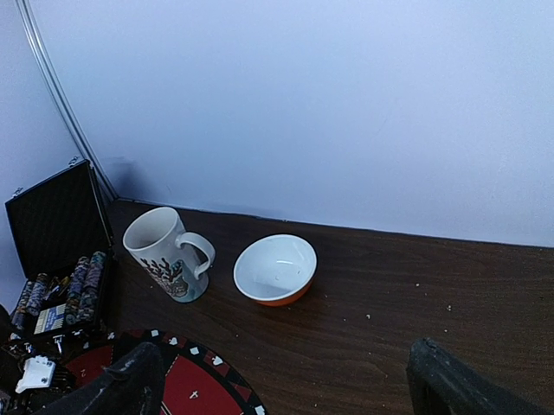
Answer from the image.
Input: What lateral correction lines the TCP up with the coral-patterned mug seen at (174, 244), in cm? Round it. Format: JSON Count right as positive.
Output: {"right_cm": -15}
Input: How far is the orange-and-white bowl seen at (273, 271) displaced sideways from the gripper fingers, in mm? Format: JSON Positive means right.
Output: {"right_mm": -12}
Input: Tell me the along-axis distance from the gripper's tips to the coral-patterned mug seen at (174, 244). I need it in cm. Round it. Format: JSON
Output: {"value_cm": 27}
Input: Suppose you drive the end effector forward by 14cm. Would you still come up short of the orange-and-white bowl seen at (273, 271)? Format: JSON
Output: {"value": true}
